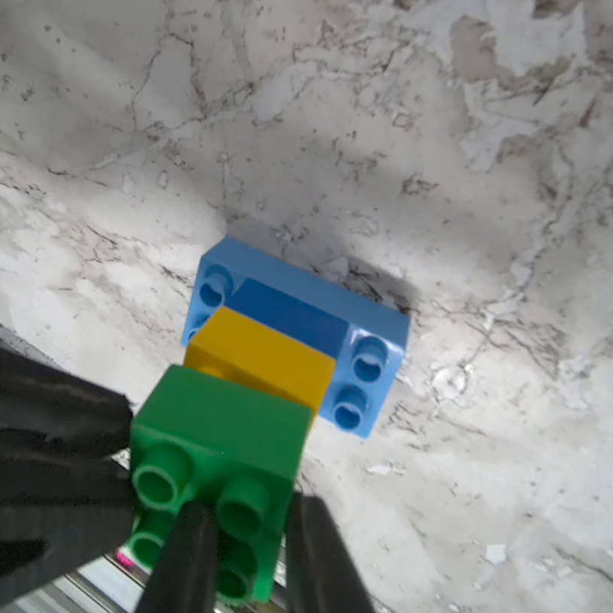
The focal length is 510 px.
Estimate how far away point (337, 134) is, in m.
0.15
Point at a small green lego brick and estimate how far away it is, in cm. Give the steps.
Position in the image: (216, 440)
Opposite edges: (131, 467), (289, 504)
Span in pixels = √((289 - 131)² + (504 - 467)²) = 162 px
Physical span ≈ 2.8 cm
Distance from the camera = focal length × physical span / span in pixels = 510 × 2.8 / 162 = 8.8 cm
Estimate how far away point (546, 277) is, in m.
0.14
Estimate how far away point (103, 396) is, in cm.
9.7
